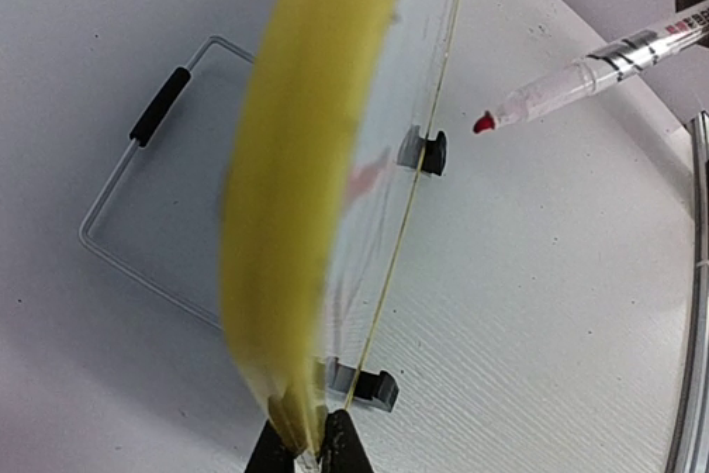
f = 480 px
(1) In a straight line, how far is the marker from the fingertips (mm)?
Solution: 105 millimeters
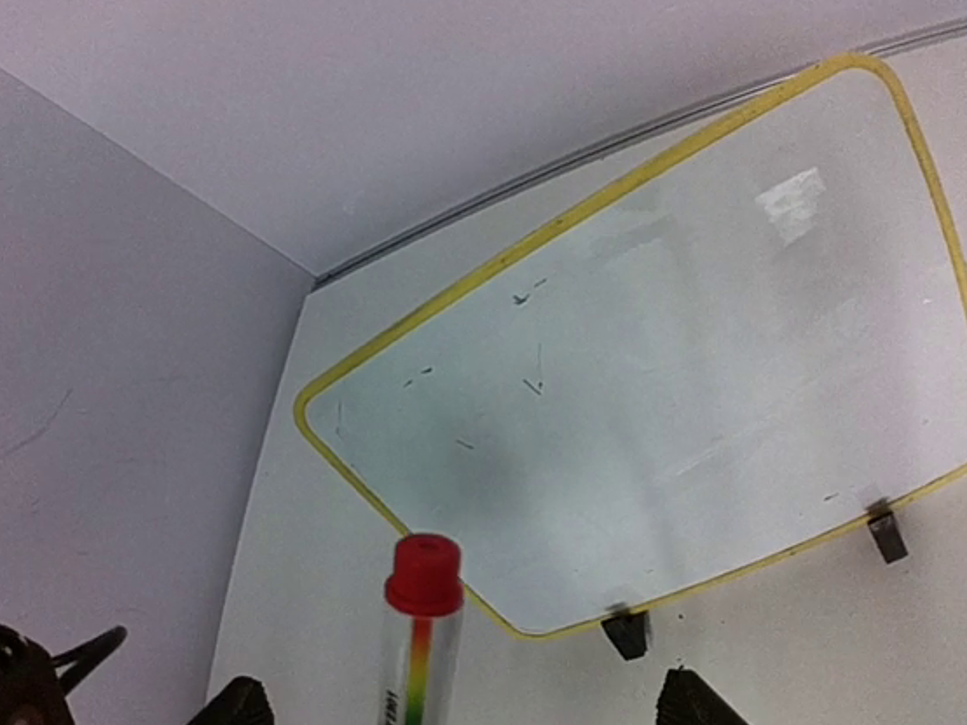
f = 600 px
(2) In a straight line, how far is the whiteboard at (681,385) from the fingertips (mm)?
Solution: 171 millimeters
